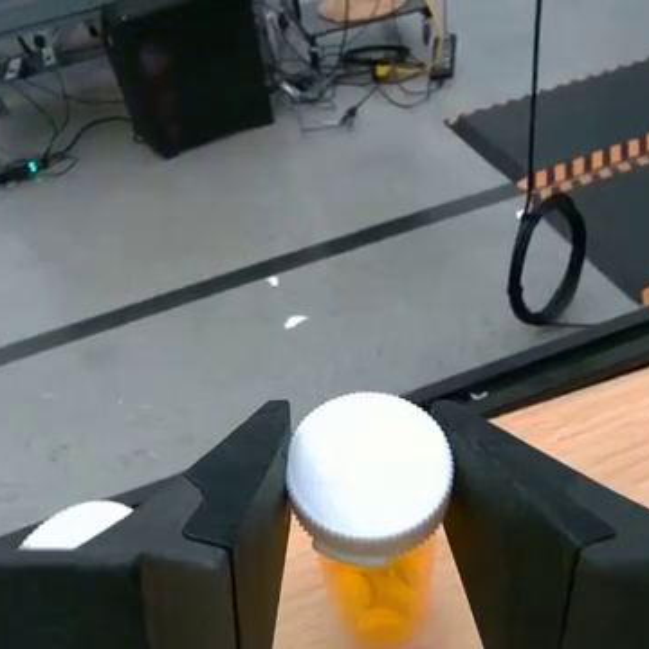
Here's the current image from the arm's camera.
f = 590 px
Determine whether the white cap at x=372, y=460 is narrower than 6 cm.
Yep.
What's the camera depth reading for the white cap at x=372, y=460? Round it. Use a full sentence.
The camera is separated from the white cap at x=372, y=460 by 9 cm.
